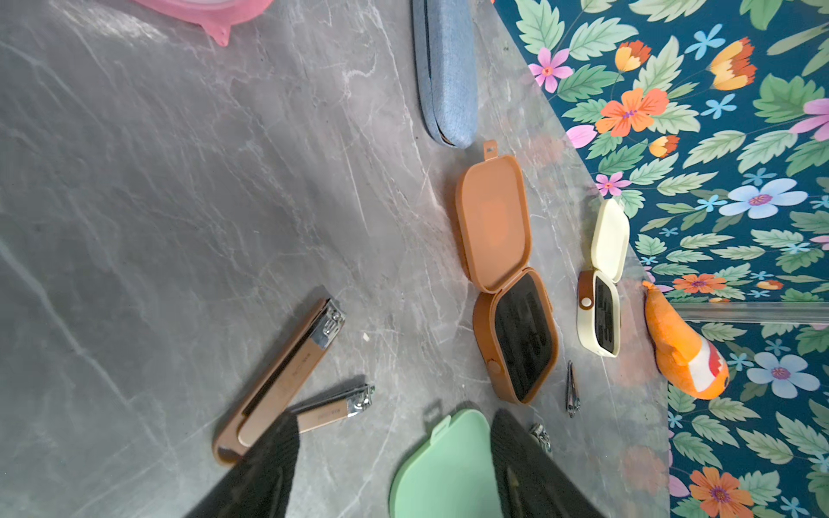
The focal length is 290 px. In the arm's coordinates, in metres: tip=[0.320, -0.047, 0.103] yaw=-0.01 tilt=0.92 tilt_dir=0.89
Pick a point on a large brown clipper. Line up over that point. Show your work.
Large brown clipper: at (280, 376)
Going straight down, the gripper lands at: (307, 386)
Gap right in the picture ≈ -0.014 m
Gap up in the picture ≈ 0.006 m
Picture right, in the arm's axes = (cos(yaw), sin(yaw)) = (cos(-0.01), sin(-0.01)) = (1.000, -0.010)
Picture up, in the arm's axes = (-sin(yaw), cos(yaw)) = (0.010, 1.000)
Move = gap right × picture right + gap up × picture up = -0.014 × (1.000, -0.010) + 0.006 × (0.010, 1.000) = (-0.014, 0.006) m
Goal = tip + move = (0.320, -0.047) + (-0.014, 0.006) = (0.306, -0.041) m
Distance to move = √((-0.014)² + 0.006²) = 0.015 m
Lined up already (within 0.02 m)? 0.015 < 0.02, so yes
